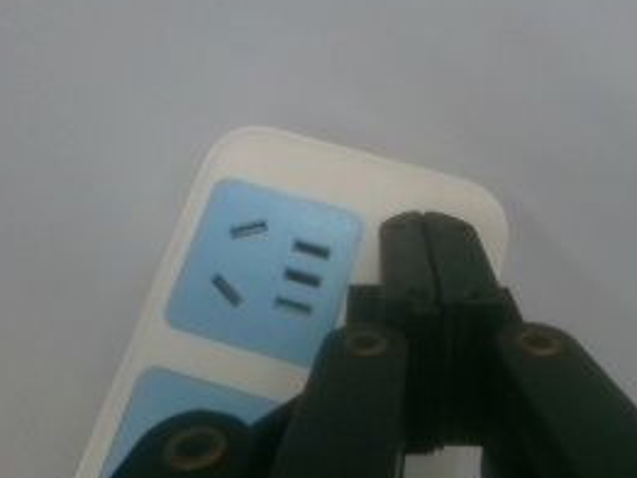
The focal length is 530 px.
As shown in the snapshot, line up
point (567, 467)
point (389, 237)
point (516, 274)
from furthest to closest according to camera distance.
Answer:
1. point (516, 274)
2. point (389, 237)
3. point (567, 467)

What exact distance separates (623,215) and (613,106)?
0.117 feet

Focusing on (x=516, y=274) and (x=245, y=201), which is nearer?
(x=245, y=201)

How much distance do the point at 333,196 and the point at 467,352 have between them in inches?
2.11

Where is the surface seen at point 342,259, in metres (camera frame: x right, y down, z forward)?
(0.006, 0.004, 0.116)

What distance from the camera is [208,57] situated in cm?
16.4

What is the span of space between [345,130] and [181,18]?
0.064 m

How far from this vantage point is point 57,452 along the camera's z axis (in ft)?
0.451

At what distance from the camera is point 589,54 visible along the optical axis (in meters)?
0.158

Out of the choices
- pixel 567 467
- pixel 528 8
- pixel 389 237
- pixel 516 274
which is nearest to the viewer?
pixel 567 467

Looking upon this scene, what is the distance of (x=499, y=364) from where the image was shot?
0.069 m

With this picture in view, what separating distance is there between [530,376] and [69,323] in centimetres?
12.2

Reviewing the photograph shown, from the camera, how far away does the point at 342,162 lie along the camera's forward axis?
122mm

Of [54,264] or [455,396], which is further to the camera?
[54,264]

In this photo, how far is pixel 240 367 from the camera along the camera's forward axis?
0.363ft

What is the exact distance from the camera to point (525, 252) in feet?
0.469

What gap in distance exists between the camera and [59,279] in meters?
0.149

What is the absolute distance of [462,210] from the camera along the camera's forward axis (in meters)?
0.117

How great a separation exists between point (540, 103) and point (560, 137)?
0.041ft

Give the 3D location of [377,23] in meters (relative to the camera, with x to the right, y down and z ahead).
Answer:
(0.019, -0.069, 0.165)

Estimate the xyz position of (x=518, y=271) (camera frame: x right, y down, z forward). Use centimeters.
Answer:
(5.5, 0.9, 14.2)

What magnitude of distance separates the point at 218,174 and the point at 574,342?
8.4 cm

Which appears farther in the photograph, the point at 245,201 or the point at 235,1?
the point at 235,1
